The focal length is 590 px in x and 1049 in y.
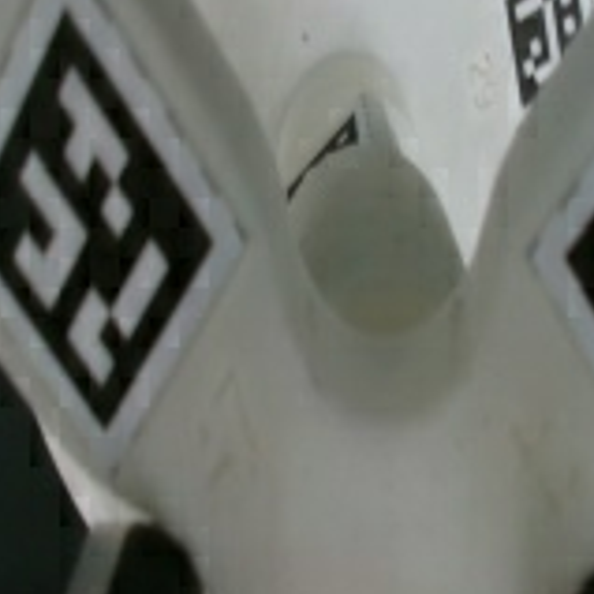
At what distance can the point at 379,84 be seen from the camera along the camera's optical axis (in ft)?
0.46

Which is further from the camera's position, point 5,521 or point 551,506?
point 5,521

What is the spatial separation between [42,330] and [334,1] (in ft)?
0.37

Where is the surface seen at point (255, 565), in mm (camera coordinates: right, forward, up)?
(-4, 64, -16)

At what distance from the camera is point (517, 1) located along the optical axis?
0.16 meters

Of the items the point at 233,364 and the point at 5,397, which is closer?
the point at 233,364

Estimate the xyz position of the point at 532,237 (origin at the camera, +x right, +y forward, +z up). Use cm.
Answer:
(2.1, 5.2, 0.3)

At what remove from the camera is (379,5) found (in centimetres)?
15.7

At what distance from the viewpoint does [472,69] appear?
0.14m

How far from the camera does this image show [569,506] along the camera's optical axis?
5.9cm

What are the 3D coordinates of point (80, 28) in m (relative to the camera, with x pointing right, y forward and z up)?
(-0.018, 0.050, 0.013)

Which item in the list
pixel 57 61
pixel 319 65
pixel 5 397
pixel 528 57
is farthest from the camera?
pixel 5 397

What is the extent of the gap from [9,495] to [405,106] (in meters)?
0.15

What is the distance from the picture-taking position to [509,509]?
0.06 m

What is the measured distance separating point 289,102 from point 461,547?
9.2 centimetres

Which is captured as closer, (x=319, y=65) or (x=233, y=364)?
(x=233, y=364)

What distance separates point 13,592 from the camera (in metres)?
0.21

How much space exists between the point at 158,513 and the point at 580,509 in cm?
4.3

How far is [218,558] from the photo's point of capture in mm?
64

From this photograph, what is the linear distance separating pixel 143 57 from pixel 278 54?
92 millimetres

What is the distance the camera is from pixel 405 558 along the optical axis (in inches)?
2.46

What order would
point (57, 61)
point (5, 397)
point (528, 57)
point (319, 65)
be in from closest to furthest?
point (57, 61), point (319, 65), point (528, 57), point (5, 397)
